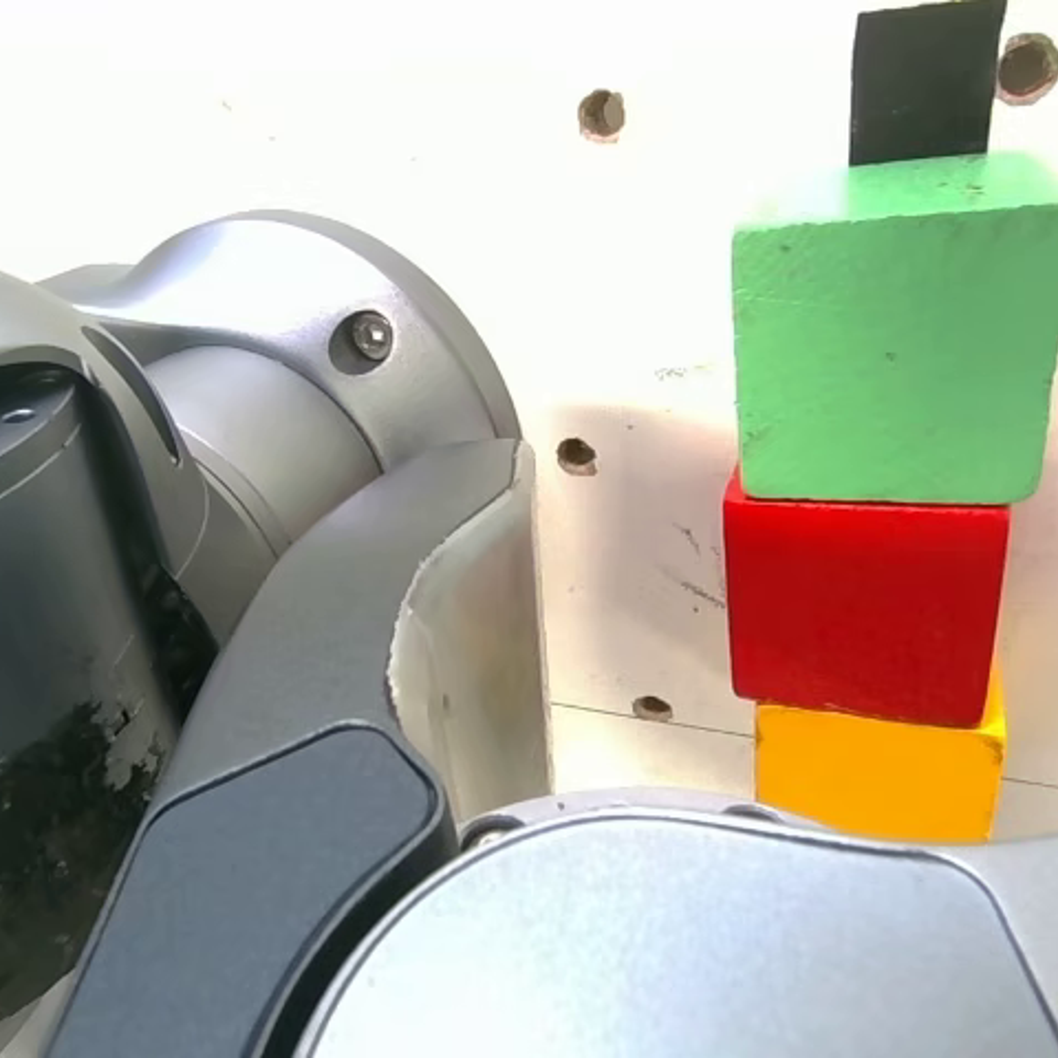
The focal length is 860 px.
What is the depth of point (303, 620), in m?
0.087
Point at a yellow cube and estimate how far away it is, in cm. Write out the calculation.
Position in the image: (867, 776)
Endpoints: (757, 756), (1003, 756)
Apparent size = 1003 - 757 = 246 px
Actual size: about 4.0 cm
Distance = focal length * actual size / apparent size = 860 * 4.0 / 246 = 14.0 cm
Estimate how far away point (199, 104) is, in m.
0.173
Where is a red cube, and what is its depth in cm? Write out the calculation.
Position in the image: (862, 605)
Endpoints: (728, 585), (997, 620)
Apparent size = sqrt((997 - 728)^2 + (620 - 585)^2) = 271 px
Actual size: about 3.9 cm
Distance = focal length * actual size / apparent size = 860 * 3.9 / 271 = 12.4 cm
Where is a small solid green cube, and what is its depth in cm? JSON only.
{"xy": [900, 287], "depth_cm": 10.9}
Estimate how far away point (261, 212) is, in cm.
17.8
